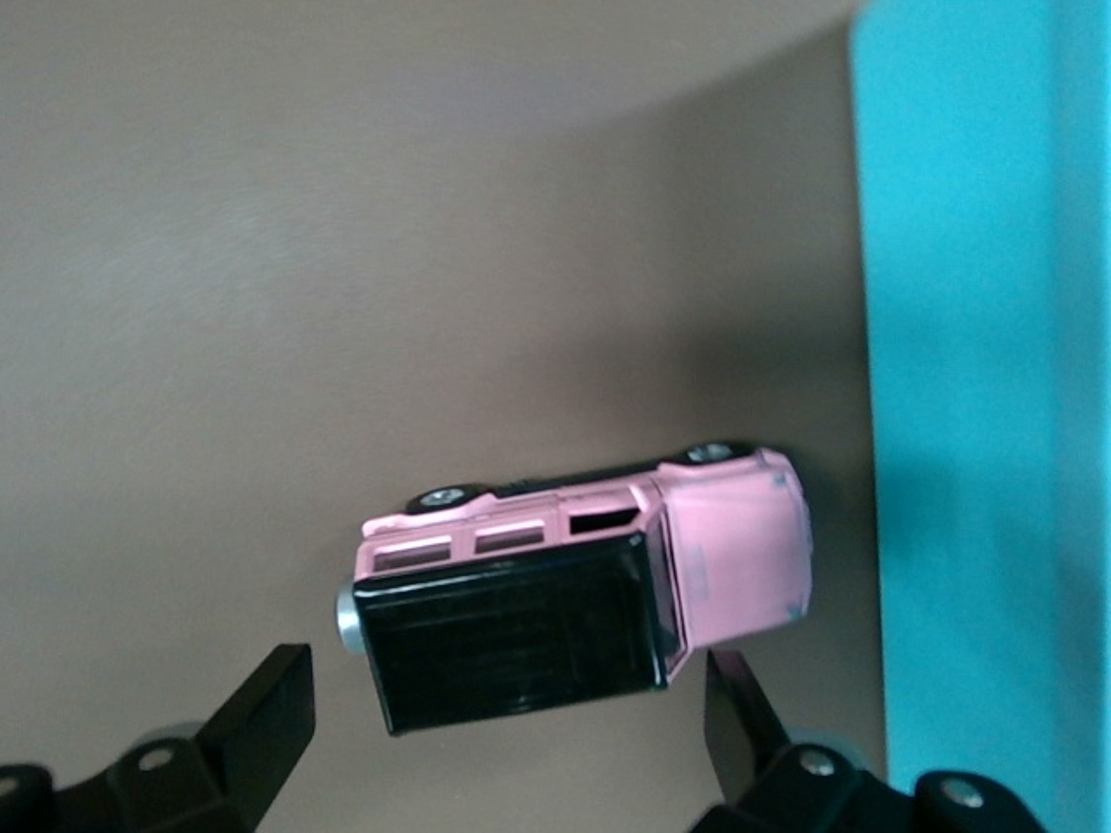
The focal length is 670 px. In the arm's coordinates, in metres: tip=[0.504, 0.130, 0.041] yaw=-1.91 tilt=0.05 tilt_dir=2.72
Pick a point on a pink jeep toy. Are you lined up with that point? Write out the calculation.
Pink jeep toy: at (518, 597)
Going straight down, the gripper lands at: (515, 663)
Error right in the image ≈ 0.002 m
Error up in the image ≈ 0.020 m
Image right, in the arm's axes = (cos(yaw), sin(yaw)) = (cos(-1.91), sin(-1.91)) = (-0.333, -0.943)
Image up, in the arm's axes = (-sin(yaw), cos(yaw)) = (0.943, -0.333)
Move = error right × image right + error up × image up = 0.002 × (-0.333, -0.943) + 0.020 × (0.943, -0.333) = (0.018, -0.009) m
Target = tip + move = (0.504, 0.130) + (0.018, -0.009) = (0.522, 0.121) m
Length of the move = √(0.018² + (-0.009)²) = 0.02012 m
Lined up (within 0.02 m)? 0.02012 ≥ 0.02, so no
